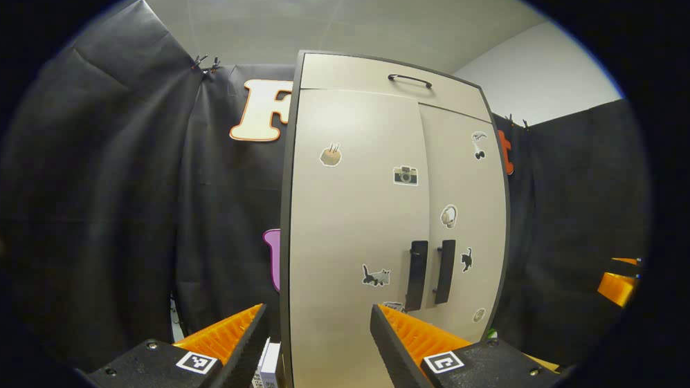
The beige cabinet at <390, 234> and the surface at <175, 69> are 87.3 centimeters apart.
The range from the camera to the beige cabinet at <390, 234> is 38.1 centimeters.
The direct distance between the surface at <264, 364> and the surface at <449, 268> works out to 48.8 centimeters.
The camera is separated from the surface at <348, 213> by 37.3 centimeters.
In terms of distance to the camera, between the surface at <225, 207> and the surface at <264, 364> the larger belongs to the surface at <225, 207>.
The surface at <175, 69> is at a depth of 46.9 centimeters.
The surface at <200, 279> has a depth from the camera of 57.5 centimeters.
